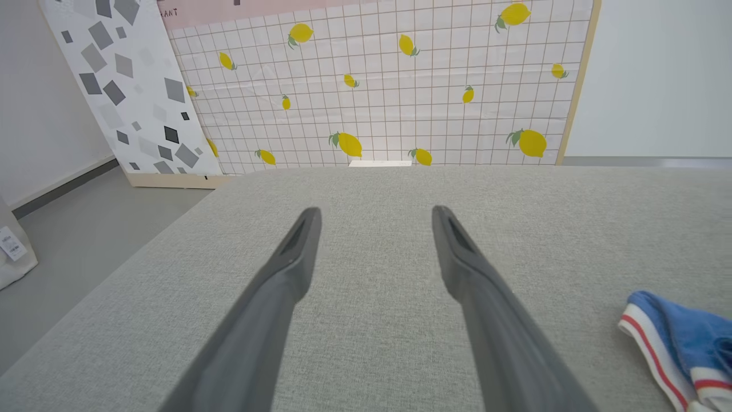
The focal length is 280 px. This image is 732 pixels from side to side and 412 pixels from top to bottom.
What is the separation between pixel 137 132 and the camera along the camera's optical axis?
3.914 ft

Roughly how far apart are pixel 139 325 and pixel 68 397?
65 mm

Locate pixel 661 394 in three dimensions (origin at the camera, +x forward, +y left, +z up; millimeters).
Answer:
(154, -181, -121)

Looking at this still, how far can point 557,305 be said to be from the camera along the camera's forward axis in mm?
210

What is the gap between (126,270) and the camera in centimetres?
31.6

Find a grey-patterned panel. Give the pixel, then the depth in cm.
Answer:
(132, 86), 106.0 cm

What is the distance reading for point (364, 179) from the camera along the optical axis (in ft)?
1.41

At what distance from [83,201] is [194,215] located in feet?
5.01

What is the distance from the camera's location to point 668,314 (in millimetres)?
170

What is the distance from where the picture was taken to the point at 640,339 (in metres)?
0.17

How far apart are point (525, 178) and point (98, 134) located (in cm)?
218.7

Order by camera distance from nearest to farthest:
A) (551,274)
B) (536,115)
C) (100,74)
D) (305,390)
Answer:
(305,390), (551,274), (536,115), (100,74)

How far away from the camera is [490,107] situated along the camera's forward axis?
2.774 feet

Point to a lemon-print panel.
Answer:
[400, 86]

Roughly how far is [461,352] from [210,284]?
237 millimetres

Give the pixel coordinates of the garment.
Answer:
(680, 337)

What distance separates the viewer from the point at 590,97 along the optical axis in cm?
91.2

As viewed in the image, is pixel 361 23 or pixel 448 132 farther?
pixel 448 132

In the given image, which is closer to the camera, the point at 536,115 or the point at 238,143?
the point at 536,115

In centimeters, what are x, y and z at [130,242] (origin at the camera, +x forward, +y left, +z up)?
(101.1, 87.0, -17.2)
